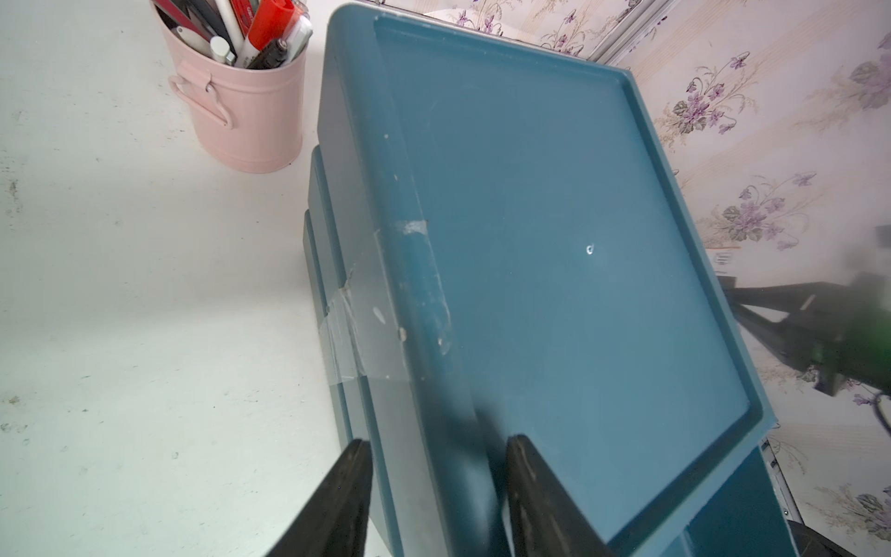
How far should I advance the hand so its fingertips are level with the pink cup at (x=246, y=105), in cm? 19.5 cm
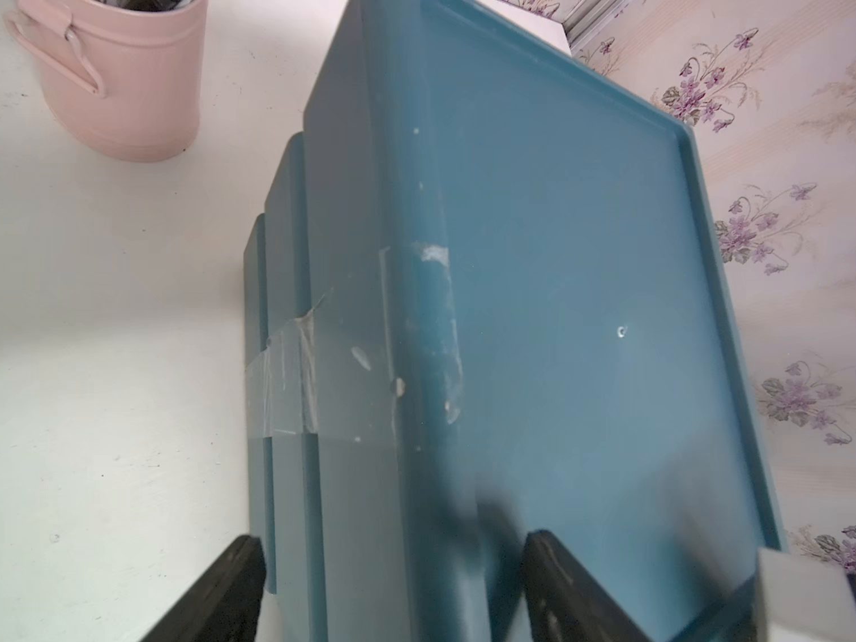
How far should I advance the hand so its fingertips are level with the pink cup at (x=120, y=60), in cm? 17.0 cm
